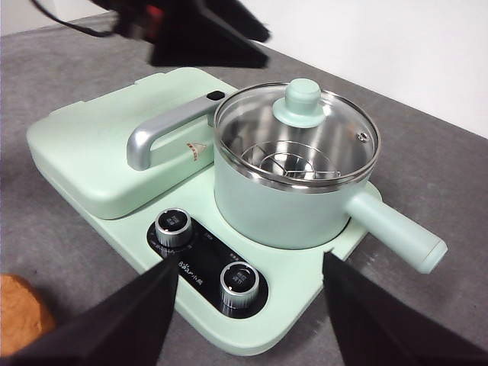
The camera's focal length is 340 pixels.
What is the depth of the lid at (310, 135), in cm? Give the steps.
Physical span ~ 15.3 cm
Edge pixels: (216, 135), (379, 135)
Apparent span = 379 - 216 = 163 px
Depth = focal length * physical span / apparent span = 340 * 15.3 / 163 = 31.9 cm
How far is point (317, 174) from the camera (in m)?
0.363
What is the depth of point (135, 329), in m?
0.086
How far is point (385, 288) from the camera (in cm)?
37.5
